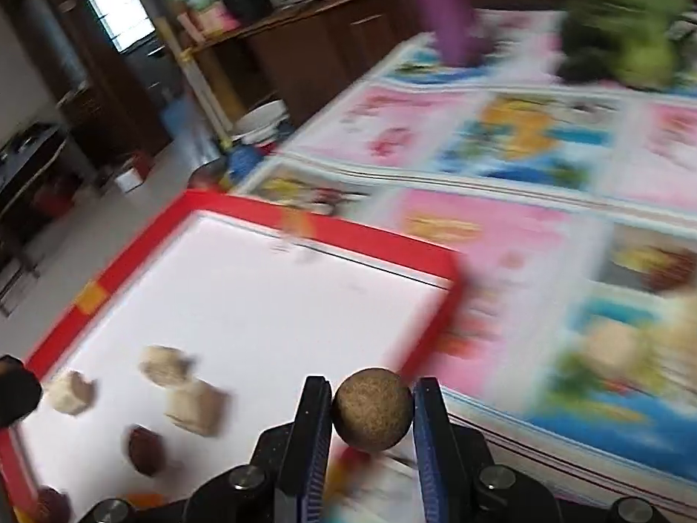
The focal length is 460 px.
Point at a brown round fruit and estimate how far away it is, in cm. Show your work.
Position in the image: (370, 407)
Endpoints: (343, 439), (401, 380)
Apparent size = sqrt((401 - 343)**2 + (439 - 380)**2) = 83 px
Actual size ~ 2.2 cm
Depth = focal length * actual size / apparent size = 460 * 2.2 / 83 = 12.2 cm
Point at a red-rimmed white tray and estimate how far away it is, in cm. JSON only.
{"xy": [267, 310], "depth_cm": 25.9}
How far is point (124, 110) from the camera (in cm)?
297.1
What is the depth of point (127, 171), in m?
2.843
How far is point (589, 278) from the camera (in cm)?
20.2
